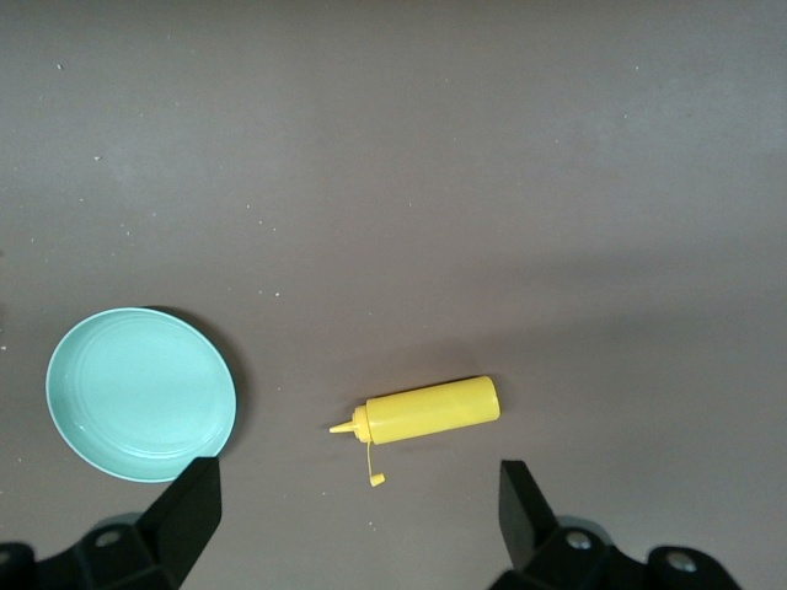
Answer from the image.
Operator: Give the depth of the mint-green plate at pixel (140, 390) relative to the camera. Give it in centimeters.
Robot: About 52.1 centimeters.
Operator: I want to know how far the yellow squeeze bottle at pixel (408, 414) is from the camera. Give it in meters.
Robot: About 0.493 meters.
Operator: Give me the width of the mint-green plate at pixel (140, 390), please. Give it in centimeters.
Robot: About 19.8 centimeters.
